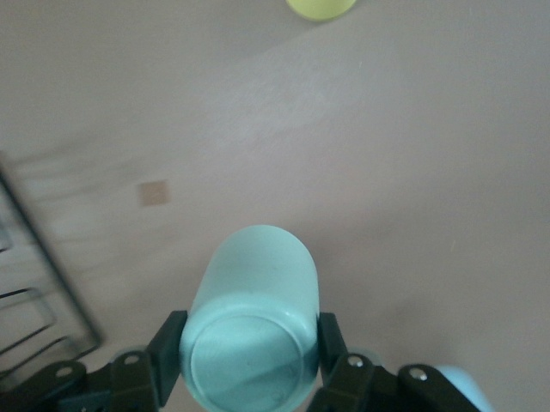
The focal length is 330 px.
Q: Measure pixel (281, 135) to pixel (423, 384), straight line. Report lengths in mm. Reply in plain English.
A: 260 millimeters
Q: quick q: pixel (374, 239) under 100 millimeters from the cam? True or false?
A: False
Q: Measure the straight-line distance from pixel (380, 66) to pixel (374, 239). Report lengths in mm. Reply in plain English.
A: My estimate is 166 millimeters.
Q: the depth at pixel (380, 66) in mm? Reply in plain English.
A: I'd estimate 315 millimeters.
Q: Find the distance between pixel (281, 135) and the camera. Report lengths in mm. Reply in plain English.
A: About 324 millimeters.
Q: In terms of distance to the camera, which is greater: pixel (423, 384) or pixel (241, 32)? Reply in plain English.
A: Pixel (241, 32) is more distant.
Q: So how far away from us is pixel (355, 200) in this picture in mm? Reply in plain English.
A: 327 millimeters.
